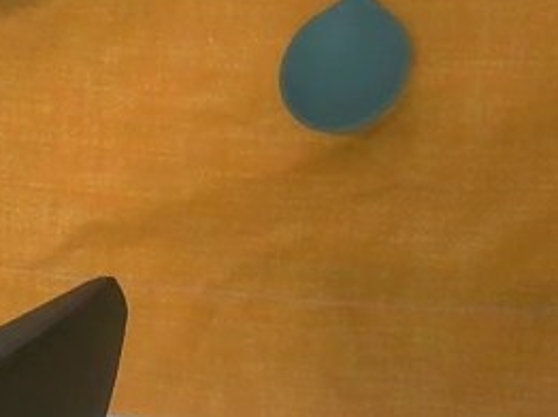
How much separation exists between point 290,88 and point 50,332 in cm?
15.9

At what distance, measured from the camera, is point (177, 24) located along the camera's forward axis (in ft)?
0.926

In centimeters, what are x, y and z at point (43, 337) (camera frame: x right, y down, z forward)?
(-3.2, 1.8, 11.9)

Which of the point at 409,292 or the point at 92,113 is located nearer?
the point at 409,292

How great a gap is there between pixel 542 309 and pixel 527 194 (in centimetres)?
3.4

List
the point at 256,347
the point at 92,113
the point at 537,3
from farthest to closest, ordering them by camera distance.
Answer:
the point at 92,113 > the point at 256,347 > the point at 537,3

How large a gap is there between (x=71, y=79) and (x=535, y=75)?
157 mm

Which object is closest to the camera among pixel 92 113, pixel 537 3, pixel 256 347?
pixel 537 3

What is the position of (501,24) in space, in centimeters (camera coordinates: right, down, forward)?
(6.8, -5.6, 24.7)

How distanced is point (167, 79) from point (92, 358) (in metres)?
0.159

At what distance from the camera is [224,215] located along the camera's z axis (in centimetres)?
27.3

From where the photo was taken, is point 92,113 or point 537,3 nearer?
point 537,3

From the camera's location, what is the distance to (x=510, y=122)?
0.244 meters

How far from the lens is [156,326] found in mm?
279

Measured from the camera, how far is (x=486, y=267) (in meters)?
0.244

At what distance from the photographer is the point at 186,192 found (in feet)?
0.914

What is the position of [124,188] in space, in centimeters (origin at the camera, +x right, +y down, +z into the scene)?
(-5.1, -0.7, 28.6)

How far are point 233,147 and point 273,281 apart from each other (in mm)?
46

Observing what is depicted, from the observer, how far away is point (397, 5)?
0.846ft

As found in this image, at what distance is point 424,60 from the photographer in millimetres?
254

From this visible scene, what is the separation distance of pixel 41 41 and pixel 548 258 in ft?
0.614

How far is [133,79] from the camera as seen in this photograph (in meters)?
0.286
